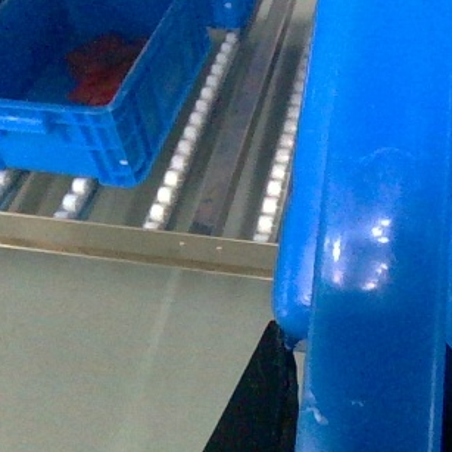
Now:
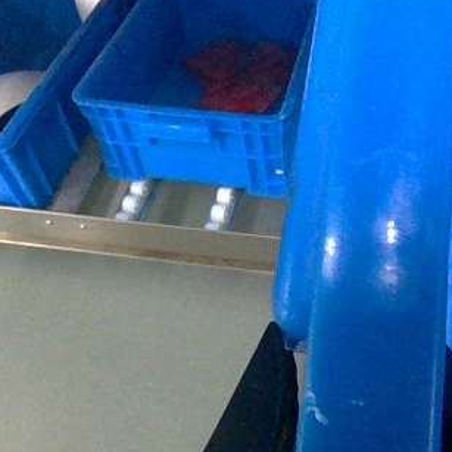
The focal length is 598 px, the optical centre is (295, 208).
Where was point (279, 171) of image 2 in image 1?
[123, 162]
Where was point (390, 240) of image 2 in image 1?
moved
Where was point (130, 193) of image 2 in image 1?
out of view
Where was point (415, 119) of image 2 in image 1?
moved
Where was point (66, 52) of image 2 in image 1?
out of view
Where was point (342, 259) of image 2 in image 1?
moved
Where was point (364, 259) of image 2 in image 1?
moved
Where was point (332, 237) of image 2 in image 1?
moved
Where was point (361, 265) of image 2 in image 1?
moved
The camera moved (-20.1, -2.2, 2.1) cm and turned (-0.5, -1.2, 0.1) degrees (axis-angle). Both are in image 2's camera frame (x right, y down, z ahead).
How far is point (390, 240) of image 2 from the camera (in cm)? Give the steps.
Match in image 1: it moved, so can't triangulate
Estimated depth ≈ 6.8 cm
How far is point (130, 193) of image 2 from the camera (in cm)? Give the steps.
Match in image 1: out of view, so can't triangulate
Estimated depth ≈ 90.7 cm
